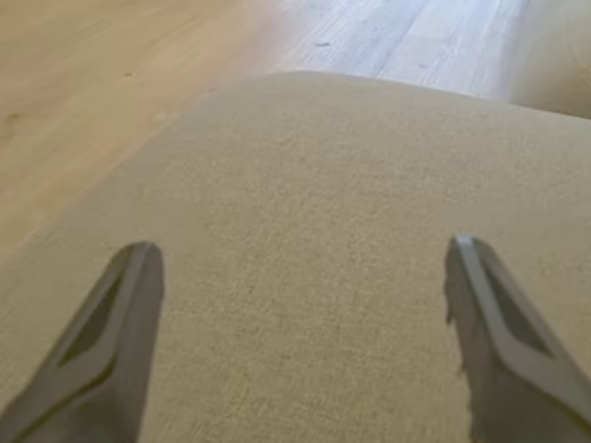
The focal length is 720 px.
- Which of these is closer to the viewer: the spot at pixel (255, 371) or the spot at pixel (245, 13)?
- The spot at pixel (255, 371)
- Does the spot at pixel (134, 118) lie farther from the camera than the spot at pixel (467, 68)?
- No
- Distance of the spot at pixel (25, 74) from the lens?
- Approximately 1.32 metres
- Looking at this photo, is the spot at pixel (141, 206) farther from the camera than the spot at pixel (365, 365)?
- Yes
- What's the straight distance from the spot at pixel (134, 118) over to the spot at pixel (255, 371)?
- Approximately 1.00 metres
